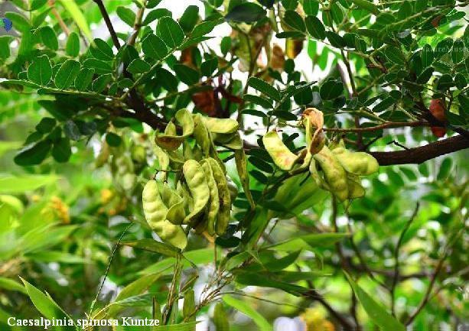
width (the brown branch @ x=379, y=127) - 5mm
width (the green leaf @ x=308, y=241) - 20mm
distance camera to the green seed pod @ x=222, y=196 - 997mm
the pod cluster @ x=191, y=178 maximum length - 139mm
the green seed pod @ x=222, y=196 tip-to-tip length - 77mm
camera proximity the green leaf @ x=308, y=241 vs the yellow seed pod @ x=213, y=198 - the yellow seed pod
